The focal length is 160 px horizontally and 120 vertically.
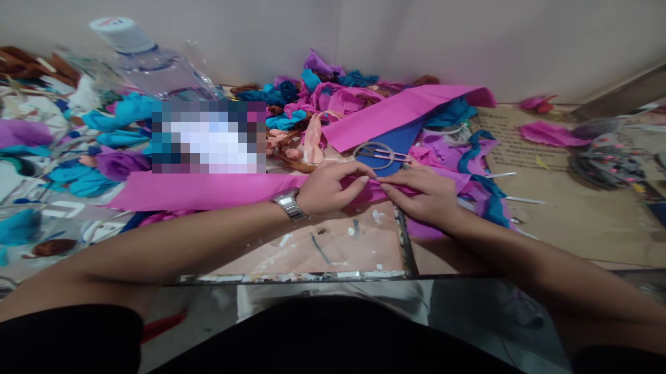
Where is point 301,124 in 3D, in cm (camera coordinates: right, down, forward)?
(-7.9, -19.4, 37.4)

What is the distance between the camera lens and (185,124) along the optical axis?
0.699 feet

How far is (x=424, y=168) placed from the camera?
0.280 m

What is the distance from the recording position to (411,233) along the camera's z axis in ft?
0.945

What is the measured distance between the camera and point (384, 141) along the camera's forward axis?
1.166ft

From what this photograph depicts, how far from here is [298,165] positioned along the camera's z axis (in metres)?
0.323

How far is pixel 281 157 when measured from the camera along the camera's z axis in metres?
0.335

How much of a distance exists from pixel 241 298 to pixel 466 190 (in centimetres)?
62.1

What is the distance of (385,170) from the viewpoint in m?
0.337

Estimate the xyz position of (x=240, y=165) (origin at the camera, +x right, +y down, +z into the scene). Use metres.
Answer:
(-0.152, -0.049, 0.260)

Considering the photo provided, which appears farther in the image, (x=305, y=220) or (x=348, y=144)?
(x=348, y=144)

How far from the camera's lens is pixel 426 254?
0.271 m

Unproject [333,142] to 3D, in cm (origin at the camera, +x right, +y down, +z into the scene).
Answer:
(-0.5, -12.8, 34.4)

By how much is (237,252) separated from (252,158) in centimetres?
20.0

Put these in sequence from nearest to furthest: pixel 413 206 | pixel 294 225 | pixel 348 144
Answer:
pixel 413 206 → pixel 294 225 → pixel 348 144

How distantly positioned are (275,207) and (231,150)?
0.137 m

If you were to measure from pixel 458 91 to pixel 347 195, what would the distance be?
396 millimetres

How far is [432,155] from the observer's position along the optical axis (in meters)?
0.356

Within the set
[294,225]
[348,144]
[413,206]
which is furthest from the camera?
[348,144]

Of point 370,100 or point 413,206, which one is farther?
point 370,100

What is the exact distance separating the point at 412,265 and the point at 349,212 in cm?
15.1

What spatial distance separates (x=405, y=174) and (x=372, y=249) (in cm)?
17.1
